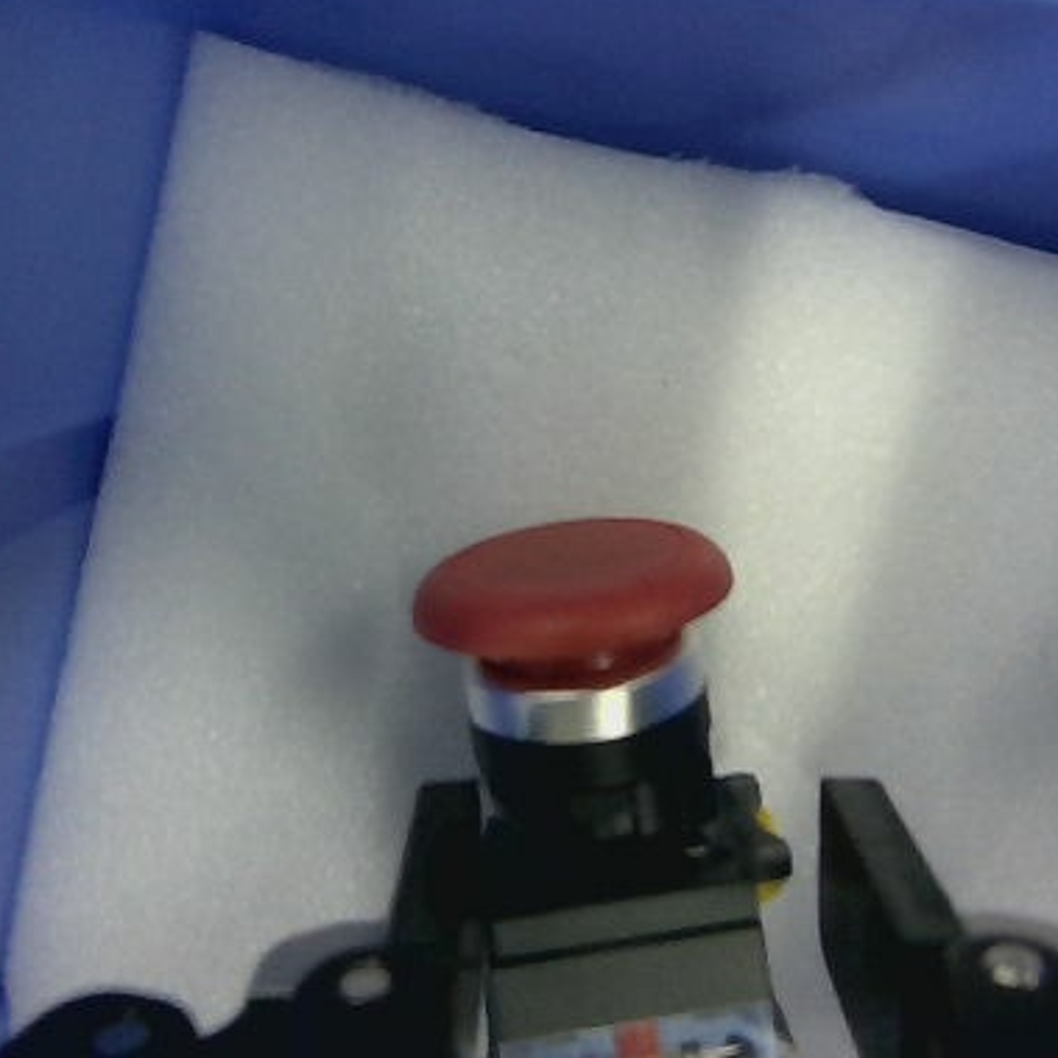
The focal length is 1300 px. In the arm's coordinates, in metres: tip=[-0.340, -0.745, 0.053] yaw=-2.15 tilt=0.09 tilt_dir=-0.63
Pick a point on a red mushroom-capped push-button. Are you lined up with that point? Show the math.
Red mushroom-capped push-button: at (576, 582)
Where the gripper would land: (648, 855)
Error right in the picture ≈ -0.008 m
Error up in the picture ≈ 0.036 m
Picture right, in the arm's axes = (cos(yaw), sin(yaw)) = (cos(-2.15), sin(-2.15)) = (-0.547, -0.837)
Picture up, in the arm's axes = (-sin(yaw), cos(yaw)) = (0.837, -0.547)
Move = error right * picture right + error up * picture up = -0.008 * (-0.547, -0.837) + 0.036 * (0.837, -0.547) = (0.035, -0.013) m
New position = tip + move = (-0.340, -0.745) + (0.035, -0.013) = (-0.305, -0.758) m
Distance to move = sqrt(0.035^2 + (-0.013)^2) = 0.037 m
Lined up (within 0.02 m)? 0.037 >= 0.02, so no
